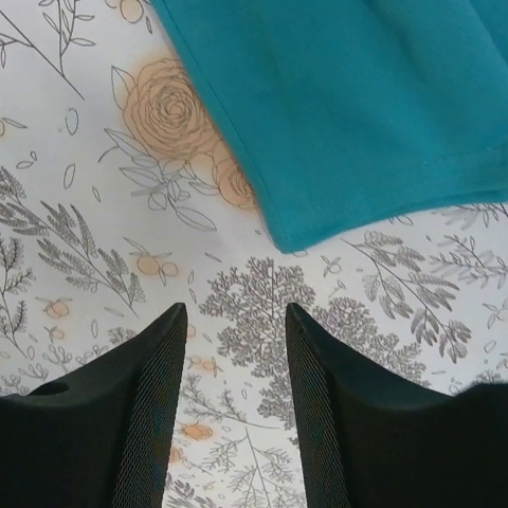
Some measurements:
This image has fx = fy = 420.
From the end effector fingertips to the teal cloth at column 361, row 111 it is 9.1 cm.
